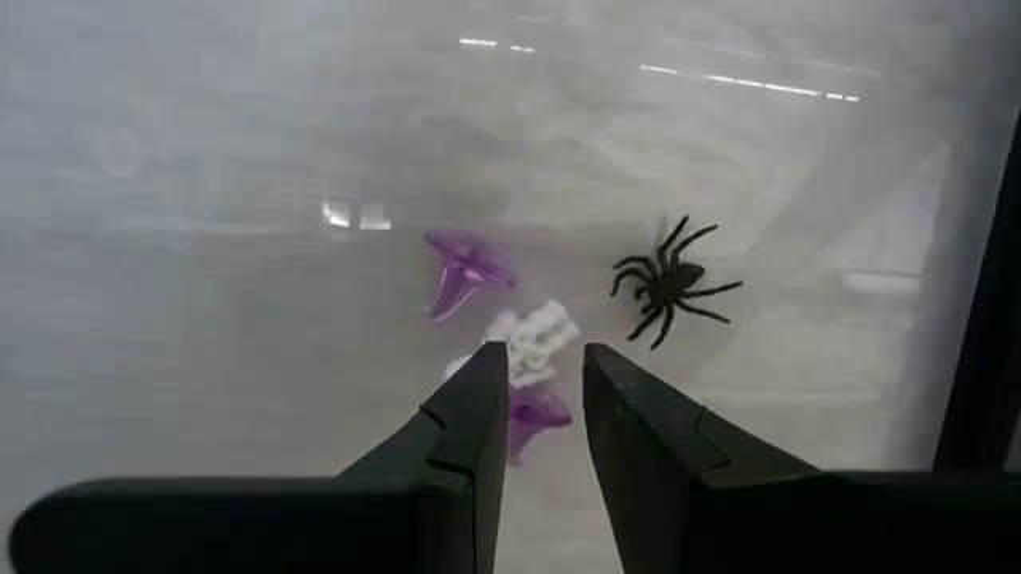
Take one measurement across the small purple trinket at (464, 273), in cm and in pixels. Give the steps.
Actual size ≈ 1.8 cm
Edges: (440, 275), (511, 271)
Size in pixels = sqrt((511 - 440)^2 + (275 - 271)^2) = 71 px
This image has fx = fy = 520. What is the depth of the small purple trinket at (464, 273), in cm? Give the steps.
Depth = focal length * actual size / size in pixels = 520 * 1.8 / 71 = 13.2 cm
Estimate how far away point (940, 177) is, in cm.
14.1
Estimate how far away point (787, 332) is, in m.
0.144
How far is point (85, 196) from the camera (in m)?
0.113
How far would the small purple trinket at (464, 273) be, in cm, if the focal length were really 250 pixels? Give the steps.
Depth = focal length * actual size / size in pixels = 250 * 1.8 / 71 = 6.3 cm
